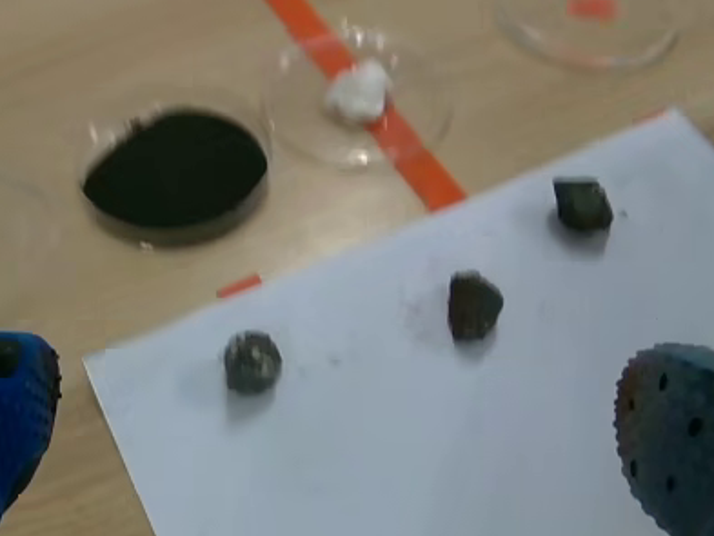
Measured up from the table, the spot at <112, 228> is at 0.000 m.
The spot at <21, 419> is 0.147 m above the table.
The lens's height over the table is 0.243 m.
